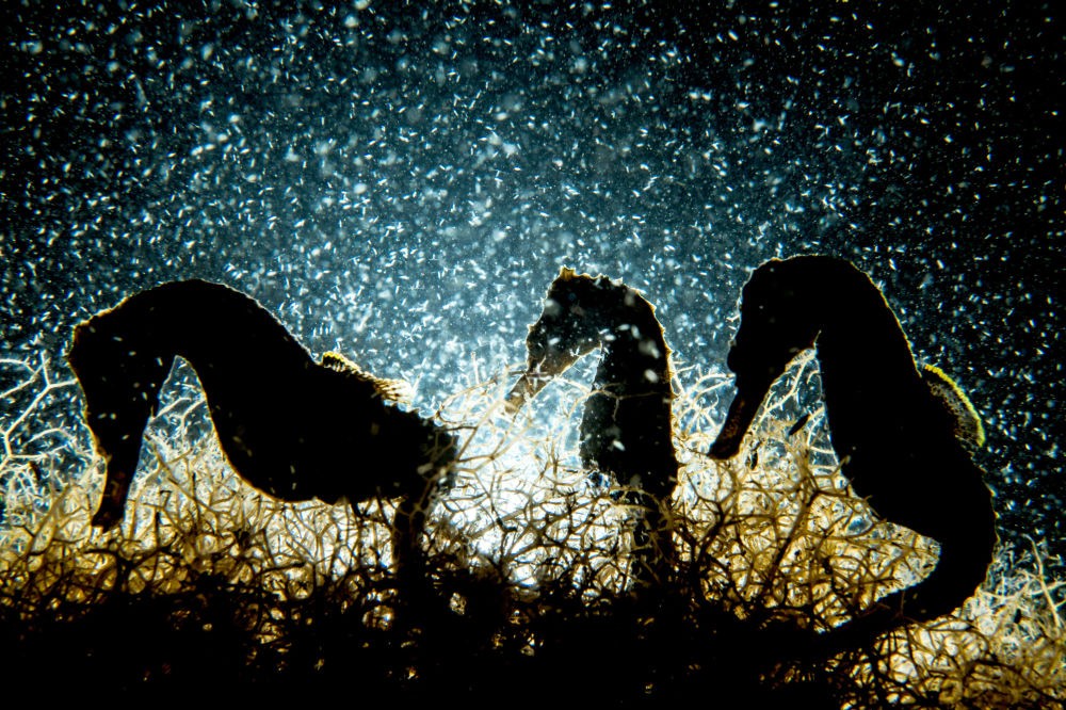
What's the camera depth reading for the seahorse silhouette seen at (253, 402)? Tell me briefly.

About 92 millimetres.

